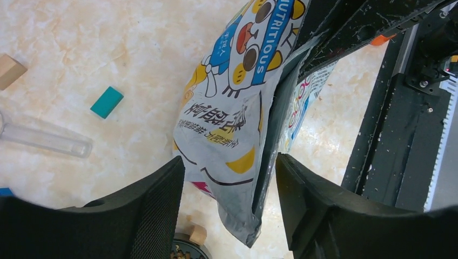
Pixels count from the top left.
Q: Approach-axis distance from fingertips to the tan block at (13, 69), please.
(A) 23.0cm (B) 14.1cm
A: A
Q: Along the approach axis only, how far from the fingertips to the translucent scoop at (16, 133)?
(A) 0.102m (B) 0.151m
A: B
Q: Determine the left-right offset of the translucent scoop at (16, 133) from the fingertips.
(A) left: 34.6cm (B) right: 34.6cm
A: A
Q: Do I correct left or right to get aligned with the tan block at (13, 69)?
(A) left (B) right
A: A
